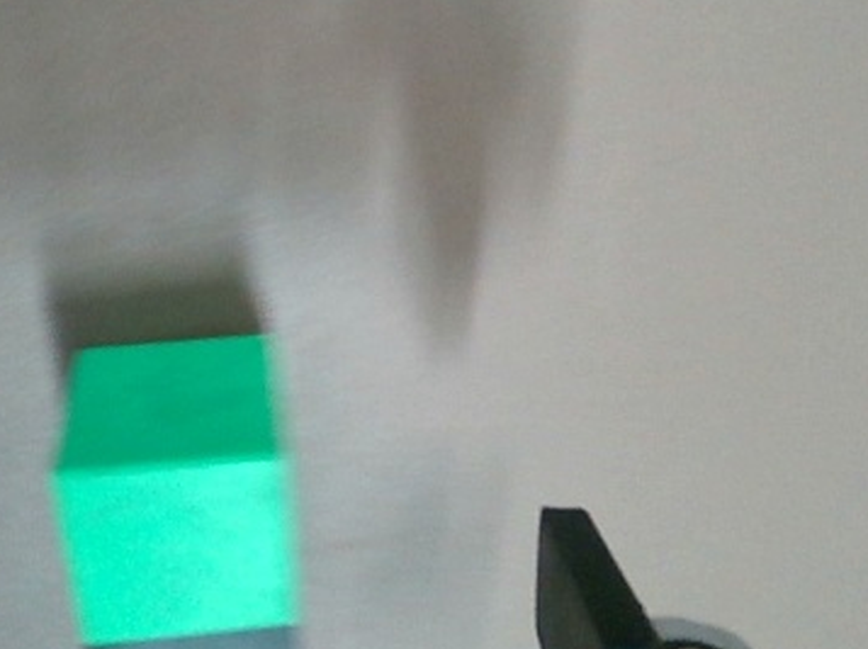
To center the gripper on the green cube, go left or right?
left
